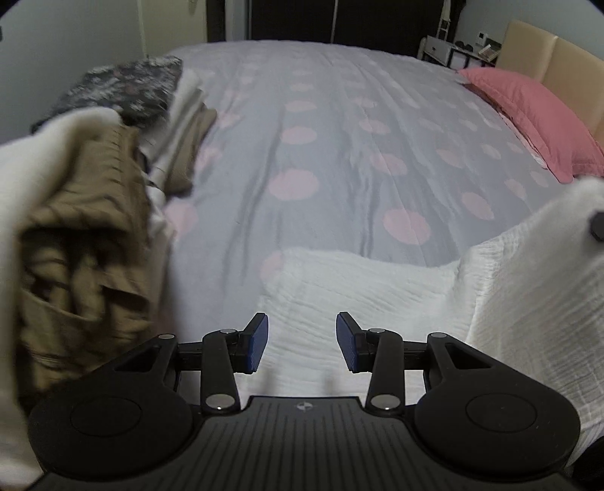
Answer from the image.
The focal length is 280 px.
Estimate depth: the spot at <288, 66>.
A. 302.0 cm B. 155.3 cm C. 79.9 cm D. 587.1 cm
C
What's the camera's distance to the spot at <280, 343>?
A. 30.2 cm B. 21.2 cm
B
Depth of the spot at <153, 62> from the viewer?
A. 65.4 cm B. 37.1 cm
B
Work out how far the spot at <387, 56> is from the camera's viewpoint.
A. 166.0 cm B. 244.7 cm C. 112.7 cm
C
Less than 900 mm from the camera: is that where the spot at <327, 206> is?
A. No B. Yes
B
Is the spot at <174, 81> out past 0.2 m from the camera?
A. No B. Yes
B
